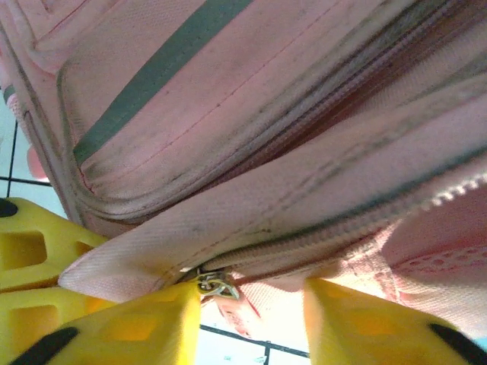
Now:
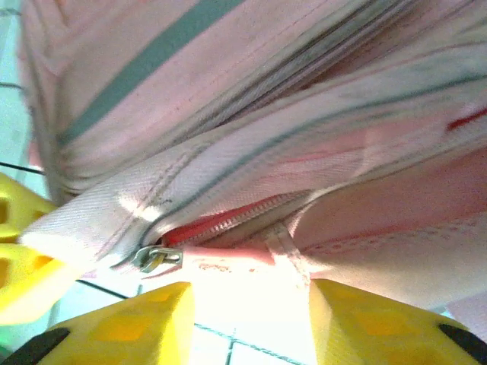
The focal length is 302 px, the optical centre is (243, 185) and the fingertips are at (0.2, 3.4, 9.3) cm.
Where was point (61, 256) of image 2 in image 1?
[111, 295]
